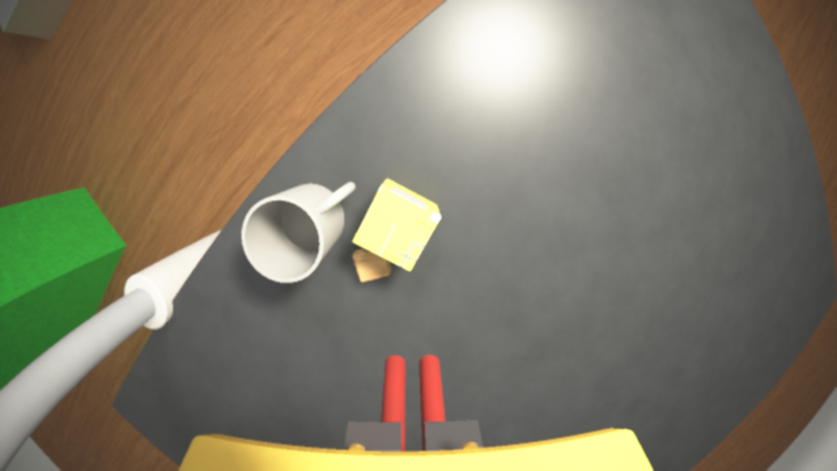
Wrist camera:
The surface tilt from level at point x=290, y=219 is 0°.
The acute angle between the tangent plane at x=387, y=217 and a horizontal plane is 0°.
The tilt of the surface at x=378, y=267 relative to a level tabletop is 1°.
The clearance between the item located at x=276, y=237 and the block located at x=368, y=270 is 2.5 cm.
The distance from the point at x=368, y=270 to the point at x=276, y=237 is 11.4 cm.
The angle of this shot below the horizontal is 76°.
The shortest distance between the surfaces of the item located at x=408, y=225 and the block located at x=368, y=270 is 0.6 cm.
